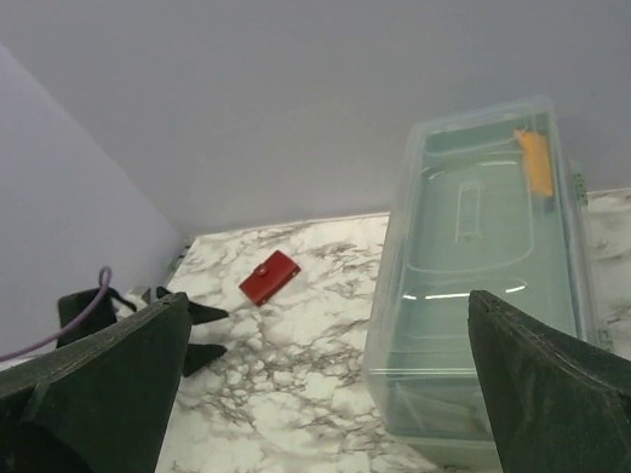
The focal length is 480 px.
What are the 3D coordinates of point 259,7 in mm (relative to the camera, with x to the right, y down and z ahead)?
(-77, -320, 668)

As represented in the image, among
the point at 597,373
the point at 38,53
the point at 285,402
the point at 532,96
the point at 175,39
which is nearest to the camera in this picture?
the point at 597,373

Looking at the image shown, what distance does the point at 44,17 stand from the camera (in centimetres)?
79.9

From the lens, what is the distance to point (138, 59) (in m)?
0.803

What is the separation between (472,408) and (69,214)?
830 mm

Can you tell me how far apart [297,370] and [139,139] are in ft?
1.828

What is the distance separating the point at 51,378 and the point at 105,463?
0.089 feet

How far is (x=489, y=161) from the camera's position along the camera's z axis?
600 mm

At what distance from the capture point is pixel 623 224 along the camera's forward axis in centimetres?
65.0

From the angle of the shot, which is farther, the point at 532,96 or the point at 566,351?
the point at 532,96

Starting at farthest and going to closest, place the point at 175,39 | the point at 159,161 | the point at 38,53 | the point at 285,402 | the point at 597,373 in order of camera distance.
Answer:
the point at 159,161 → the point at 38,53 → the point at 175,39 → the point at 285,402 → the point at 597,373

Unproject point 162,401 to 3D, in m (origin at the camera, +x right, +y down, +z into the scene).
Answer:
(-0.041, 0.044, 0.129)

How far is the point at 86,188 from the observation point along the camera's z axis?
0.972 metres

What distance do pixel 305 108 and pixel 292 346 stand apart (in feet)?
1.266

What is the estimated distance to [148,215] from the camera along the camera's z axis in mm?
1095

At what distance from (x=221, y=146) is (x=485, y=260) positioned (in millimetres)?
594

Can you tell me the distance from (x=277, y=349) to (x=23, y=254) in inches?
19.04

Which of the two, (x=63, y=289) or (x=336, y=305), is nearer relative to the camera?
(x=336, y=305)

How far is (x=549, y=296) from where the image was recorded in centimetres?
39.8

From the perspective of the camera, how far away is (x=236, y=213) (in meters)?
1.039

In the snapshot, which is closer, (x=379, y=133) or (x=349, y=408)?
(x=349, y=408)

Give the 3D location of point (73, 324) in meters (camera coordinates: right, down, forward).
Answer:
(-0.331, 0.121, 0.666)

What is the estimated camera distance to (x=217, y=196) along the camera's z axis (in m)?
1.016
